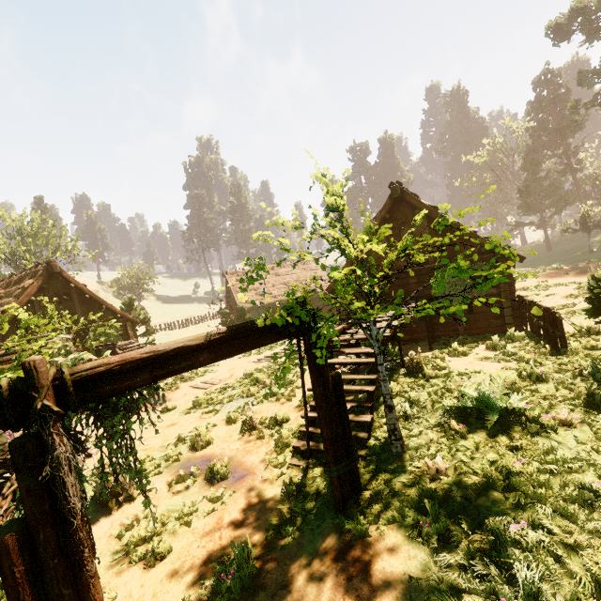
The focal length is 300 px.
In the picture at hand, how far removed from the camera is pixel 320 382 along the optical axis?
491cm

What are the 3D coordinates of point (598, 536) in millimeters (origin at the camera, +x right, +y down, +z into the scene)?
(3542, 2806, 3570)

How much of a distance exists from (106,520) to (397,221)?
1557 cm

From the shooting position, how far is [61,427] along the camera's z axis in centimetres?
292

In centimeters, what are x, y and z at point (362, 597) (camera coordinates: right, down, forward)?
(74, 355, 359)

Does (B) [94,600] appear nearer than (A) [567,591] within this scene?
Yes

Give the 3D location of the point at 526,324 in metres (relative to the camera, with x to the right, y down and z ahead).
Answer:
(9.75, 1.03, 12.97)

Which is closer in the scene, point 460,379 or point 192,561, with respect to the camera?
point 192,561

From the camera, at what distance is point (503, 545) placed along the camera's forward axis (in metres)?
3.65

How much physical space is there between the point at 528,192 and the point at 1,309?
187 ft

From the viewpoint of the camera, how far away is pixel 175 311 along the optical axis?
2510 inches

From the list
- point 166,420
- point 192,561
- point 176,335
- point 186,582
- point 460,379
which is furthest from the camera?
point 176,335

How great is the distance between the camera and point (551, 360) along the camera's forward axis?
820 cm

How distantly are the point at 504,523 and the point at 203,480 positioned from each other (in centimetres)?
601

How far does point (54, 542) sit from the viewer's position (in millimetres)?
2785

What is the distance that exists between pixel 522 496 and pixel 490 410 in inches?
79.4

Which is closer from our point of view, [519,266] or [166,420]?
[166,420]

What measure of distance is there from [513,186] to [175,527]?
70.2m

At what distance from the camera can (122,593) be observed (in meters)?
4.52

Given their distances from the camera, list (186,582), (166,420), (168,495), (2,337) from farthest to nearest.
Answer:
(2,337)
(166,420)
(168,495)
(186,582)

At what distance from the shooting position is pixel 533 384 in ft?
23.2

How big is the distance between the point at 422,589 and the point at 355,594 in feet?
2.61

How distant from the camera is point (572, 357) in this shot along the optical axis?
8.27 m
